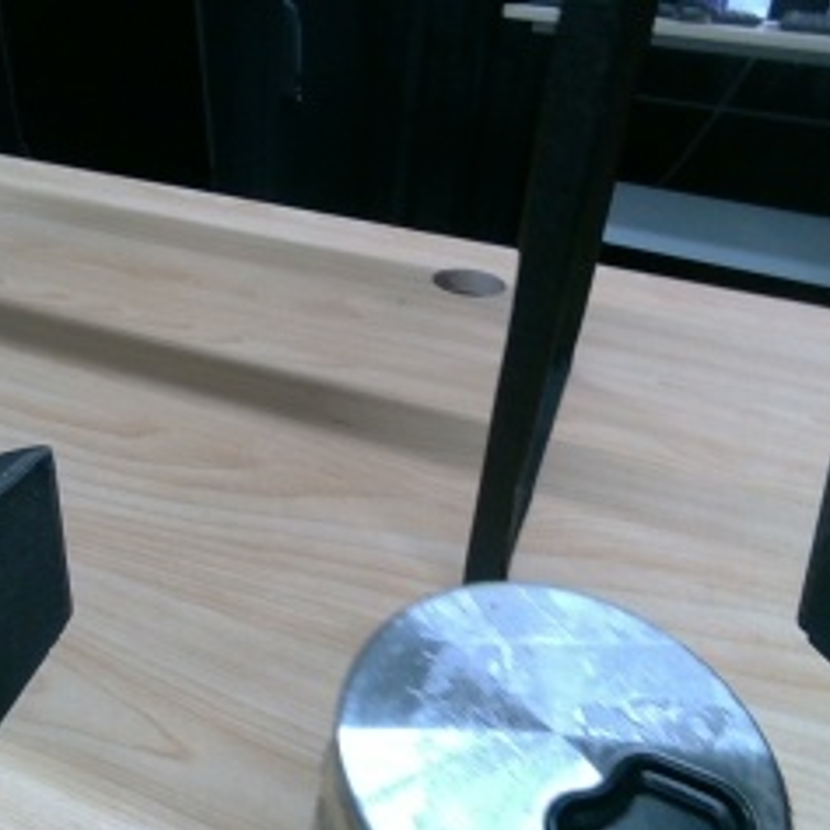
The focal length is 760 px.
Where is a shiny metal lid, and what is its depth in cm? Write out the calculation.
Position in the image: (520, 691)
Edge pixels: (340, 714), (742, 709)
Size in the image = sqrt((742 - 340)**2 + (714 - 709)**2) = 402 px
True size ~ 5.2 cm
Distance = focal length * true size / size in the image = 760 * 5.2 / 402 = 9.8 cm
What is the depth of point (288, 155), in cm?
169.3
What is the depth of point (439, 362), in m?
0.403
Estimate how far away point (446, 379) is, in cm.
38.6
